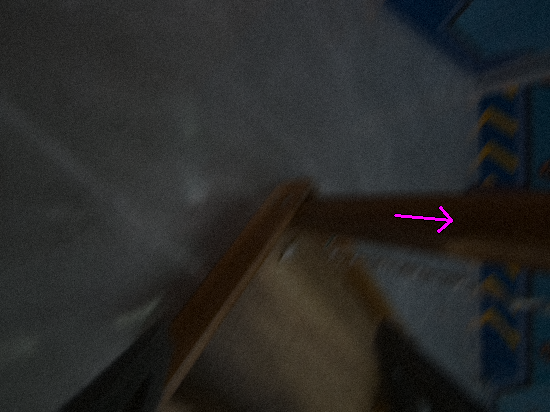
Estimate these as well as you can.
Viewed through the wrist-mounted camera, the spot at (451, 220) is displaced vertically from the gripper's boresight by 1.7 in up.
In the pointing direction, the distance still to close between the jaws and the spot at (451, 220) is 0.4 in.
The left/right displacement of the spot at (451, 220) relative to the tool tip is 2.6 in to the right.
